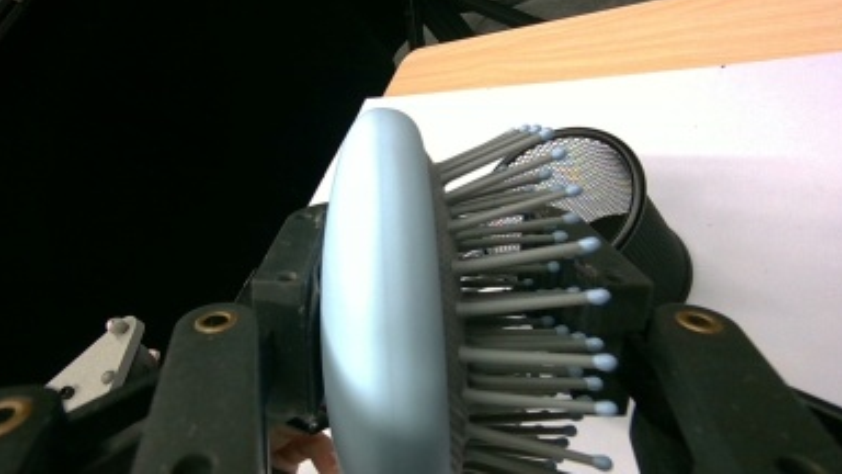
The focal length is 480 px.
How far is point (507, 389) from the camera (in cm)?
7.7
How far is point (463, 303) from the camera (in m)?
0.079
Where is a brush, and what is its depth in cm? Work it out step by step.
Location: (463, 378)
Endpoints: (323, 290), (608, 290)
Size in the image = 608 - 323 = 285 px
Actual size ~ 4.3 cm
Depth = focal length * actual size / size in the image = 480 * 4.3 / 285 = 7.2 cm
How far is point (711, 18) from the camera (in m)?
0.369
